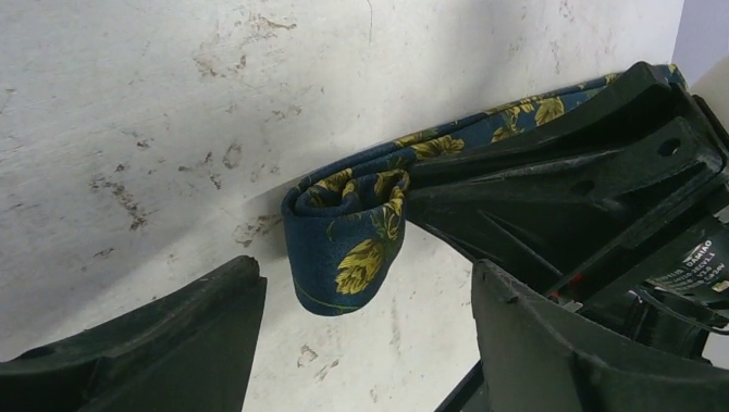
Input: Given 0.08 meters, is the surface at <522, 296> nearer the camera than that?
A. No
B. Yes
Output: A
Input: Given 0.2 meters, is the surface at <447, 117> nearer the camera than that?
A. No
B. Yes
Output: A
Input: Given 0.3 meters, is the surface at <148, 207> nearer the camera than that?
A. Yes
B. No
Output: A
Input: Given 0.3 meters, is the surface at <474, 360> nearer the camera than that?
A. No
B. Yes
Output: A
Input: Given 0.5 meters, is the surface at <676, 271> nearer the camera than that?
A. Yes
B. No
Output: A
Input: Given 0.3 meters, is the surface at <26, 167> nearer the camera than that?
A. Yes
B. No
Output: A
